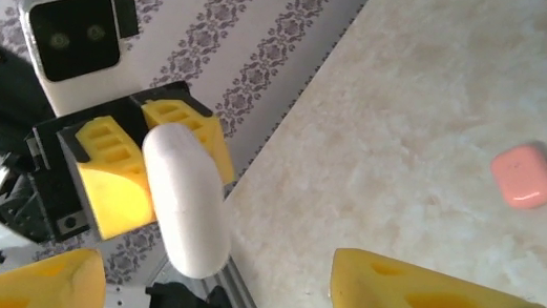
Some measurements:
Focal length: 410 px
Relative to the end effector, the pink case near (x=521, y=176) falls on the right.
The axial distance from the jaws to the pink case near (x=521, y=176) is 244 mm.
